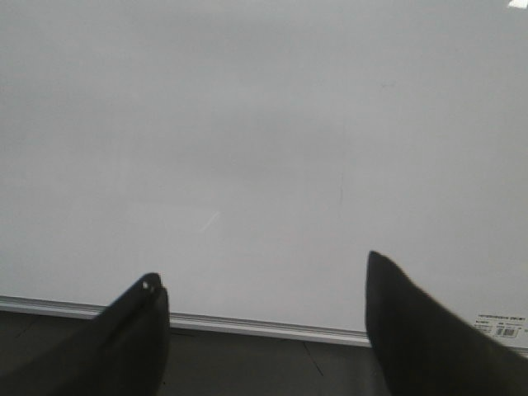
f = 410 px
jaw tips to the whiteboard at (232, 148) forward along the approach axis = 23.3 cm
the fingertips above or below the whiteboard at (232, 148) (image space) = Below
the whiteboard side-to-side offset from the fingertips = Left: 2.9 cm
